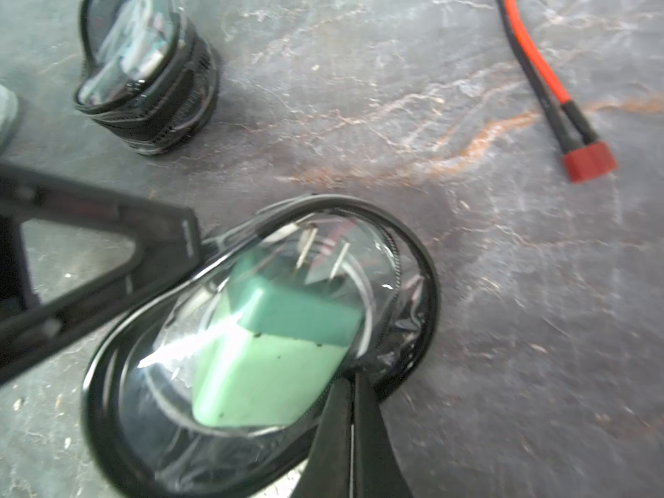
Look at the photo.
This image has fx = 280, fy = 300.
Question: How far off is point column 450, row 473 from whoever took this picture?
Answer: 96 millimetres

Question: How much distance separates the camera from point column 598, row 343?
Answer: 90 millimetres

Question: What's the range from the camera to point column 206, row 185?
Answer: 164 millimetres

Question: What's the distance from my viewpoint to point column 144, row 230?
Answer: 73 millimetres

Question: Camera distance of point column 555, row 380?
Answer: 92 millimetres

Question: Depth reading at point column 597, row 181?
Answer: 100 millimetres

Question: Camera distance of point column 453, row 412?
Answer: 100 millimetres

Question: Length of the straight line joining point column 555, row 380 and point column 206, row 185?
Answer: 181 millimetres

